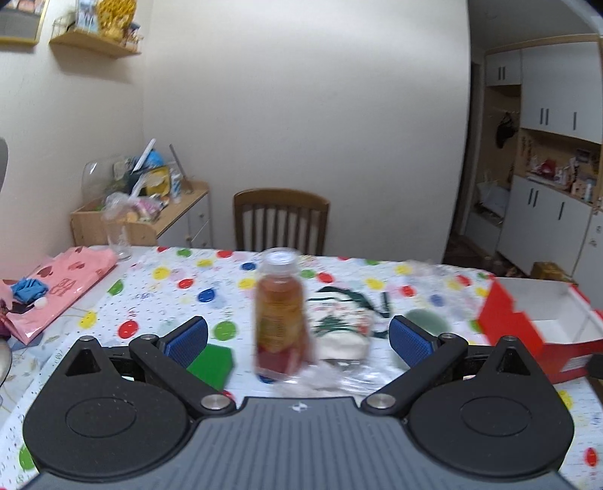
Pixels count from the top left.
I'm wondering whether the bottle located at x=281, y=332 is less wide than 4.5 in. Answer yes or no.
yes
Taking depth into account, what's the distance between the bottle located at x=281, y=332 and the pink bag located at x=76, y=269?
59.5 cm
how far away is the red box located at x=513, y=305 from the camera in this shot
38.2 cm
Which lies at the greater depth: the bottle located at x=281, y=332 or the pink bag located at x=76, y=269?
the pink bag
